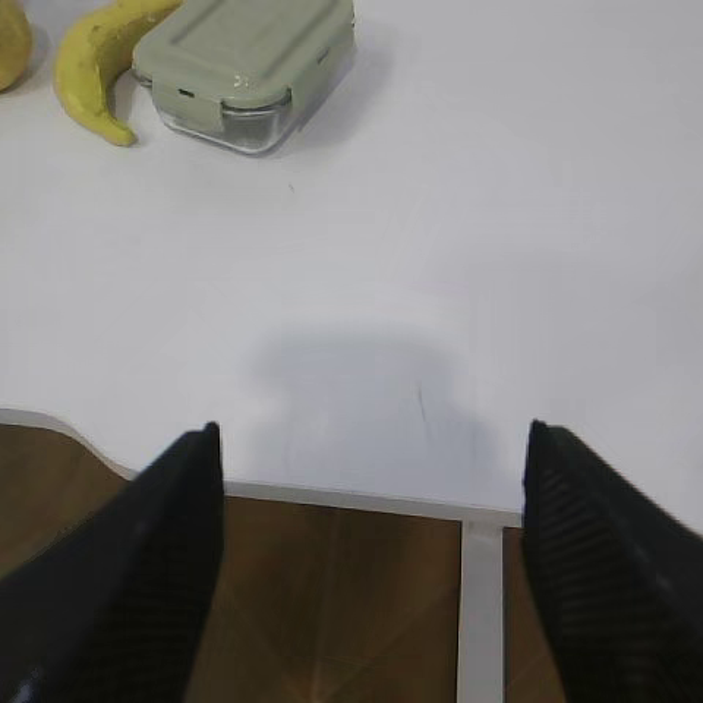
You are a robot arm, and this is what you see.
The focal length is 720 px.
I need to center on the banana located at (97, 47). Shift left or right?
left
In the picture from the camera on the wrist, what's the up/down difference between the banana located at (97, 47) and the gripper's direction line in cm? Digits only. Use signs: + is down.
-4.2
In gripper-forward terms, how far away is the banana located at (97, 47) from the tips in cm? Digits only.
40.6
